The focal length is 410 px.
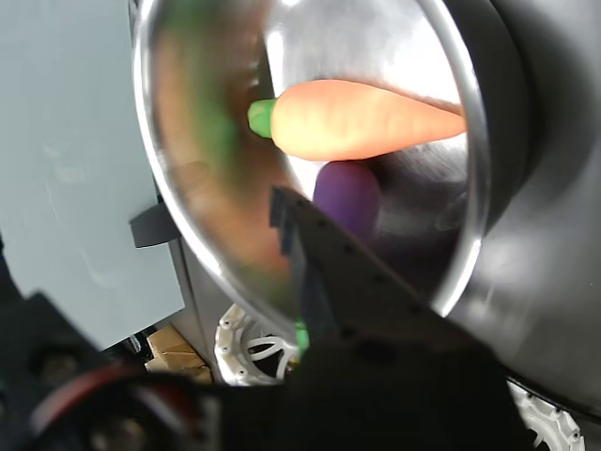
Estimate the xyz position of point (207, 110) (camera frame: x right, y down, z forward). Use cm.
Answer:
(-5.7, -8.0, 26.1)

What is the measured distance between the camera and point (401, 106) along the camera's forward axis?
0.623 feet

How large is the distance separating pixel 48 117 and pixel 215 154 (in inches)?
10.43

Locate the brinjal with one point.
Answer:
[346,194]

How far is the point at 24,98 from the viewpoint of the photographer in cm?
35.3

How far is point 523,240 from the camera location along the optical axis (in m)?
0.19

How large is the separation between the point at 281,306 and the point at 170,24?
18.1 centimetres

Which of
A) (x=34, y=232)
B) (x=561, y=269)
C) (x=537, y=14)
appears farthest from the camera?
(x=34, y=232)

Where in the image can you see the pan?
(466, 202)

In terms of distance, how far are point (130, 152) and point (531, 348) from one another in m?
0.47

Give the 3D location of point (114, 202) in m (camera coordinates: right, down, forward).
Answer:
(-0.222, -0.032, 0.470)

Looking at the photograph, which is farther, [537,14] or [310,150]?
[310,150]

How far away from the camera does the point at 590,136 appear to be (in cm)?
13.9

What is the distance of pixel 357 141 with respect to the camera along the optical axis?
0.21m

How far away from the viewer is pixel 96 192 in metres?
0.45

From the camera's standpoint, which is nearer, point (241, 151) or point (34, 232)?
point (241, 151)

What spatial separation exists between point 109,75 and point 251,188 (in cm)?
28.0

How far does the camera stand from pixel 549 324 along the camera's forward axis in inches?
7.51

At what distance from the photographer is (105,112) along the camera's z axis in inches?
16.78
